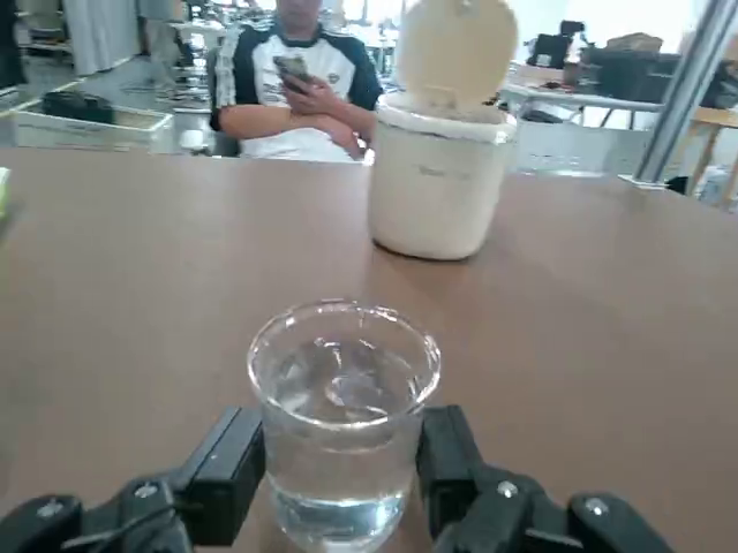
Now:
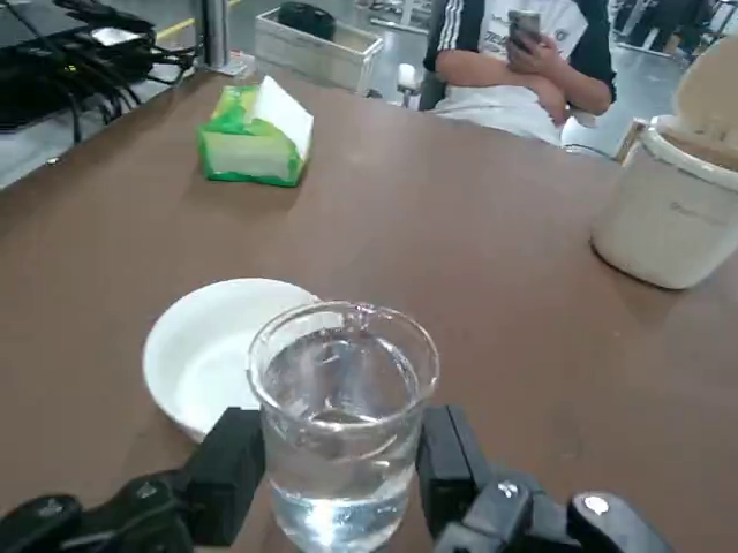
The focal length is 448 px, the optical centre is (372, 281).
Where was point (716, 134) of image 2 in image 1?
[446, 103]
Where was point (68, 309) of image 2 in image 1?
out of view
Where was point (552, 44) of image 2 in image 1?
[325, 84]
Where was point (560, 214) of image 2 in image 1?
[338, 218]
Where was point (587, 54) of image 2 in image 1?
[362, 91]
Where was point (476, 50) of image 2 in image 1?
[257, 102]
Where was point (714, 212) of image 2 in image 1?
[458, 166]
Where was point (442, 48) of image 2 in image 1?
[222, 106]
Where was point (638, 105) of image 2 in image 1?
hidden
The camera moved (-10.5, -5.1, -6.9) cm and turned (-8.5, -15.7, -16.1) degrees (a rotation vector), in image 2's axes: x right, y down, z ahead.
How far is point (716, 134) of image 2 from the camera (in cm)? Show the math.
In image 1: (446, 103)
Lens distortion: small
Corrected for the turn = (446, 103) rotated by (8.5, 15.7, 16.1) degrees = (660, 49)
Disparity in y = 49 − 134 = -85 px
Pixels from centre = 49 − 281 = -232 px
Depth = (focal length × move down − pixels from centre × move ahead) ÷ disparity = (448 × (-5.1) − (-232) × (-6.9)) ÷ (-85) = (-2284.8 − 1600.8) ÷ (-85) = -3885.6 ÷ (-85) = 45.7 cm
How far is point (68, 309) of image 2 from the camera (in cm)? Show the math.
In image 1: out of view, so can't triangulate
Estimated depth ≈ 32.0 cm
